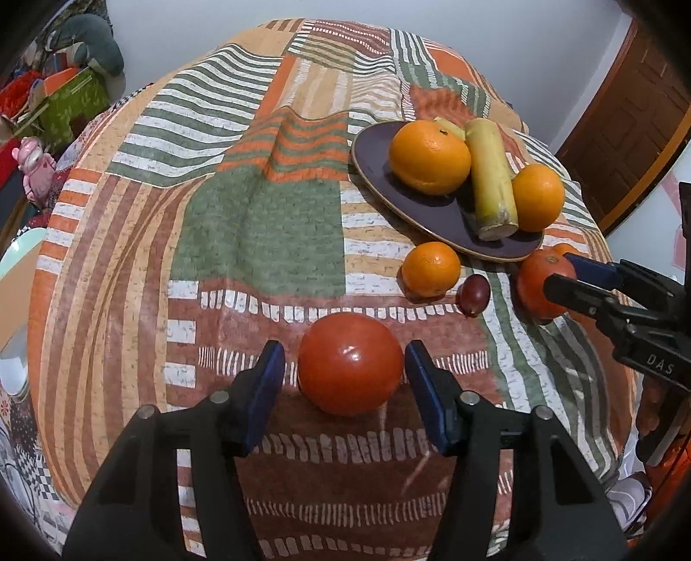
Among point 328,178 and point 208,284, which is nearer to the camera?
point 208,284

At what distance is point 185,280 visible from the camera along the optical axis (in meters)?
0.13

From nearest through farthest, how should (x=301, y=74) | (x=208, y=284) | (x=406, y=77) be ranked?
1. (x=208, y=284)
2. (x=301, y=74)
3. (x=406, y=77)

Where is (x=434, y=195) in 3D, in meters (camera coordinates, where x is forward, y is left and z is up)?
(0.193, -0.068, 0.065)

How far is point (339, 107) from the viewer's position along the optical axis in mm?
262

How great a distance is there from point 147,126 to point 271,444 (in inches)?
11.16

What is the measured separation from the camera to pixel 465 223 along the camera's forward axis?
7.70 inches

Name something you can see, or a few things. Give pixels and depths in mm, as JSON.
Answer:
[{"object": "red tomato", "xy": [350, 363], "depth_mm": 95}, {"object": "striped cloth", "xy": [259, 224], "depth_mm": 160}]

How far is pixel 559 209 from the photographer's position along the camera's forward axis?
158 millimetres

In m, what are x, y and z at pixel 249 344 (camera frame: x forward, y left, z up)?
(0.118, 0.046, -0.031)

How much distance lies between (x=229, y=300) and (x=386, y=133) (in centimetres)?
21.0

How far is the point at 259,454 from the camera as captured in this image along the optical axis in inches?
3.93

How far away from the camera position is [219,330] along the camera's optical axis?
120 millimetres

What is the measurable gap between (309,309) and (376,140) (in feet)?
0.57

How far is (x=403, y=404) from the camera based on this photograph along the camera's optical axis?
0.391ft

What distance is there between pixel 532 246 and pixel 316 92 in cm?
30.9

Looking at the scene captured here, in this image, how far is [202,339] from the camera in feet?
0.40
